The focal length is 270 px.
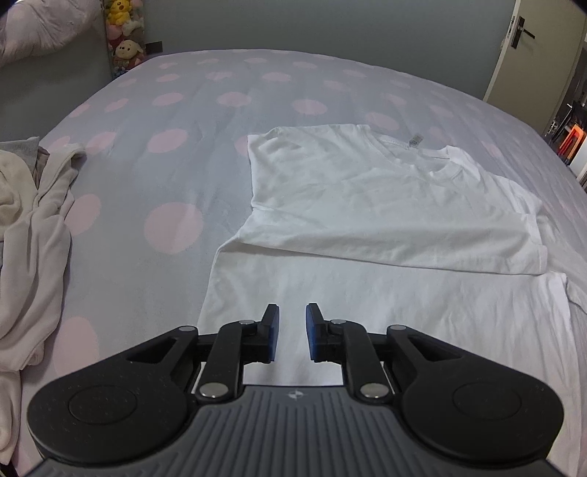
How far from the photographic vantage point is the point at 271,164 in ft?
1.179

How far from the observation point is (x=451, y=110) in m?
0.629

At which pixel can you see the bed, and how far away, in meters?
[183,121], 0.426 meters

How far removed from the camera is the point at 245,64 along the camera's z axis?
25.81 inches

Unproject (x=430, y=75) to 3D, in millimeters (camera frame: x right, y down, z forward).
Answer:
(841, -1055, 1296)

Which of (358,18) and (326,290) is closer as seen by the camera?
(326,290)

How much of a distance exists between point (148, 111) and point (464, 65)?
5.786 ft

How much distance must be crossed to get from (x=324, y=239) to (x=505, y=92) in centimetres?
193.1

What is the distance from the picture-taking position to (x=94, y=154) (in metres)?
0.362

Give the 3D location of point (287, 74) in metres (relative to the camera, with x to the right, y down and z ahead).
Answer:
(-0.018, -0.445, 0.611)

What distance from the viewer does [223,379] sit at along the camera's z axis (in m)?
0.066

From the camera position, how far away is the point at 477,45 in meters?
1.050

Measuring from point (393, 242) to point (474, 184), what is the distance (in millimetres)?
240

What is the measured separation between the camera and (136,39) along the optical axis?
114.4 centimetres

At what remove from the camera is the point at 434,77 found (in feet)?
4.265

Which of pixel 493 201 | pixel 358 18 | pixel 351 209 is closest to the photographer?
pixel 351 209

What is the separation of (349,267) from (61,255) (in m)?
0.321

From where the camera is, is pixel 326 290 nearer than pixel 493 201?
Yes
